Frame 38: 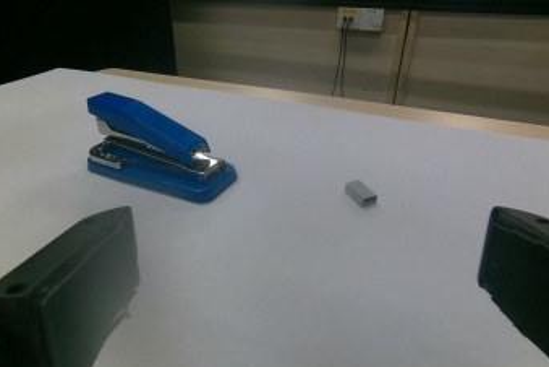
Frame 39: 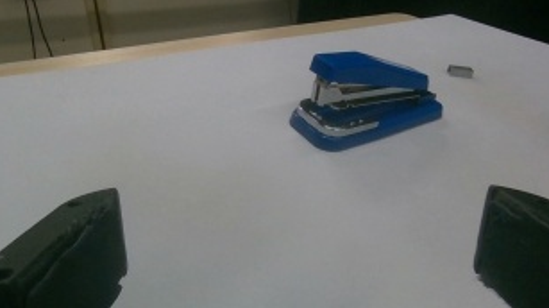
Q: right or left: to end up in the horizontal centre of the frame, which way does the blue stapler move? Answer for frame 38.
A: right
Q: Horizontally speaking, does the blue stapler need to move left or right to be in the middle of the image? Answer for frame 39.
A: left
